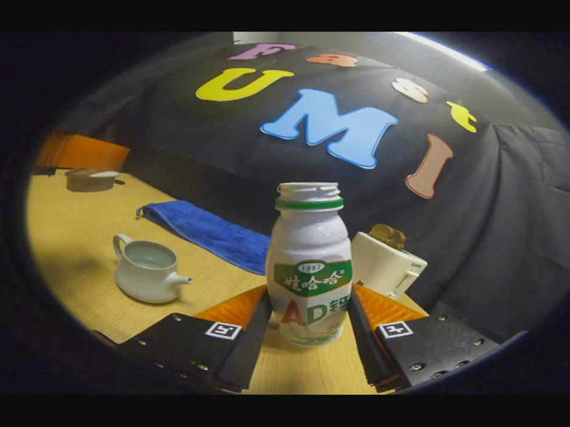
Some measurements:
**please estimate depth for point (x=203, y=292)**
Its depth is about 18.9 cm.

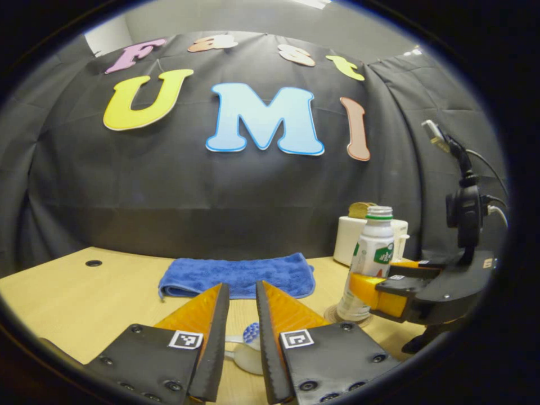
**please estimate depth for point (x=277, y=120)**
Its depth is about 58.8 cm.

